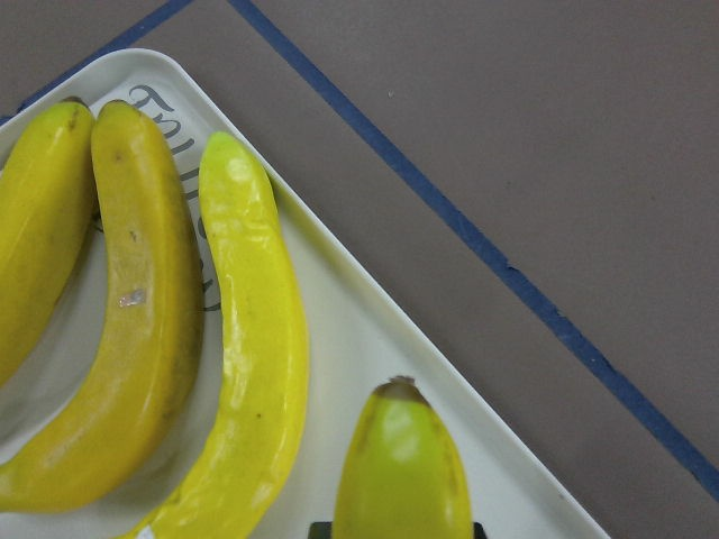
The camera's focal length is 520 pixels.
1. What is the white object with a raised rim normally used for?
It is a tray, normally used for holding, carrying or serving things.
2. Estimate the distance that separates the glossy yellow curved banana at (x=402, y=472) and pixel (x=429, y=326). Give it in inches. Tell me briefly.
Somewhere around 4.7 inches.
3. i need the depth for the glossy yellow curved banana at (x=402, y=472)
Give it in inches. Tell me briefly.
It's about 5.1 inches away.
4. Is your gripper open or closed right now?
It looks closed around the yellow-green, banana-like object at the bottom of the view, with a dark tip showing on either side.
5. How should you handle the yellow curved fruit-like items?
Grip them gently around the middle, using just enough force to keep them from slipping, so they aren't squashed or dented.
6. Can you measure pixel (x=275, y=301) to pixel (x=365, y=245)? Give it in inches. Tell me briefly.
Around 2.3 inches.
